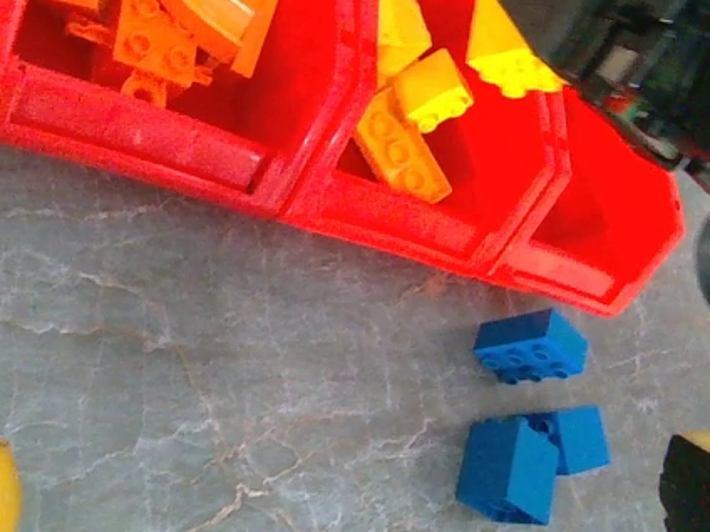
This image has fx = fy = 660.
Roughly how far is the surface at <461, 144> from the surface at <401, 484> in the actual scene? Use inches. About 6.8in.
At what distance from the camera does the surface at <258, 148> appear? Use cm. About 24.7cm.
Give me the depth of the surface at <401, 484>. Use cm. About 31.1cm.
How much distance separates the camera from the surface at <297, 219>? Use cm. About 27.0cm.
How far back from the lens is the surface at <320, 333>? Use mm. About 302mm.
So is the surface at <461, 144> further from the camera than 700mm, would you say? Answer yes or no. No.
